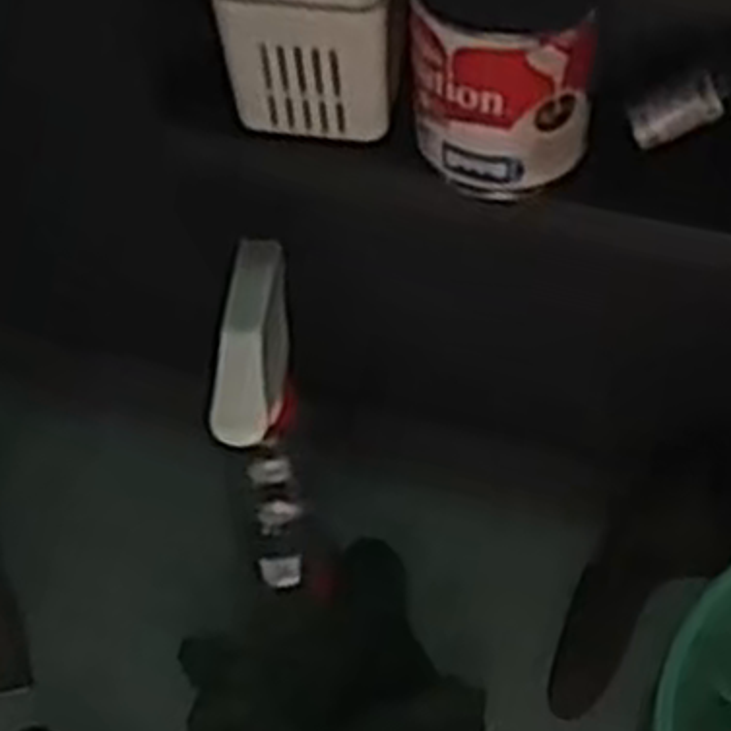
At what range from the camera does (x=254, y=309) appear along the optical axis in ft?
2.044

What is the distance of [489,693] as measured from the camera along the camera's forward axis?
29.20 inches

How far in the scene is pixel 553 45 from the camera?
56.7 centimetres

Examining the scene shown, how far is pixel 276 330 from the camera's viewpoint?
63.1cm

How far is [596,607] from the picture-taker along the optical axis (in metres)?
0.760

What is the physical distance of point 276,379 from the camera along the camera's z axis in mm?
622

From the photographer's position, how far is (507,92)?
0.577 metres

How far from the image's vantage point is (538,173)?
60.8cm

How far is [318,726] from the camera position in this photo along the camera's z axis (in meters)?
0.665
